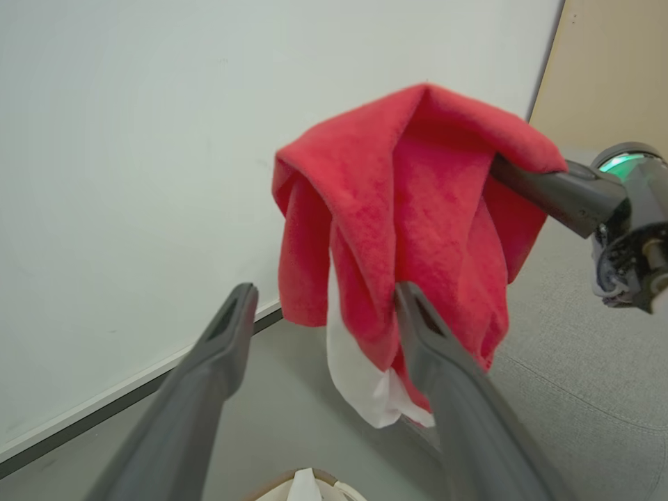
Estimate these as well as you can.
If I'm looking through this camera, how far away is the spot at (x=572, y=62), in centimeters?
In this image, the depth of the spot at (x=572, y=62) is roughly 125.8 cm.
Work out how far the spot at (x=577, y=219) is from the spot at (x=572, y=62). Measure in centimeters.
The 3D distance between the spot at (x=577, y=219) and the spot at (x=572, y=62) comes to 147.1 cm.
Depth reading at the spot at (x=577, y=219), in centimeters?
From the viewpoint of this photo, the spot at (x=577, y=219) is 17.8 cm away.
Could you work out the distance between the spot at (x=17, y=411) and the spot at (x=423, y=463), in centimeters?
distance from the spot at (x=17, y=411) to the spot at (x=423, y=463) is roughly 74.3 cm
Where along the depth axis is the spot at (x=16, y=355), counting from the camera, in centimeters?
The distance between the lens and the spot at (x=16, y=355) is 50.0 cm.
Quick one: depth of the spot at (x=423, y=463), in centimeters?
From the lens, the spot at (x=423, y=463) is about 62.6 cm away.
